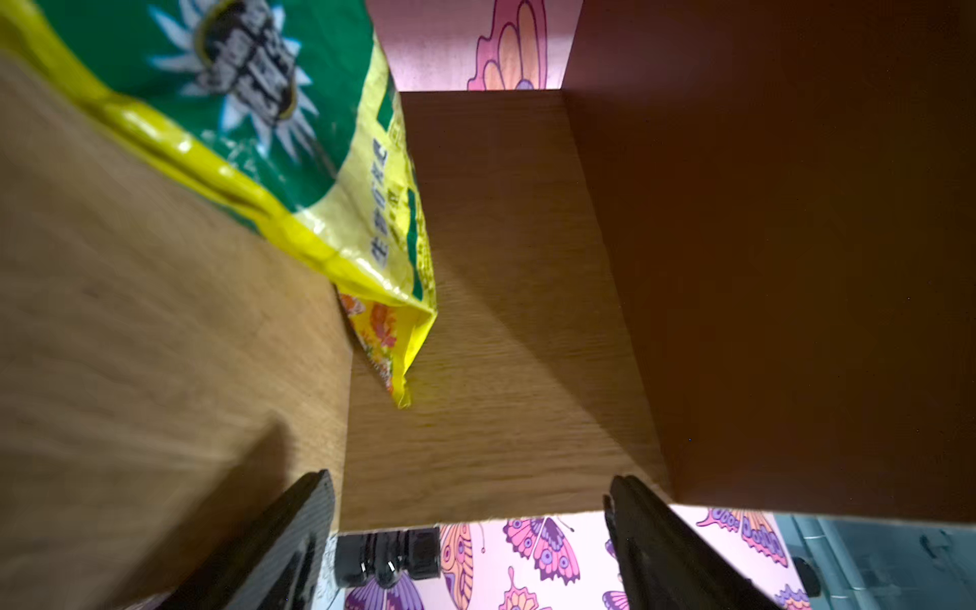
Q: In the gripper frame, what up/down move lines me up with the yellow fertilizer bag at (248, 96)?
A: 9.1 cm up
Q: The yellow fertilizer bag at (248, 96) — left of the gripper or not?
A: yes
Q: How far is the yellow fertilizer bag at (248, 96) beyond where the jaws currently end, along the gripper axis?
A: about 0.6 cm
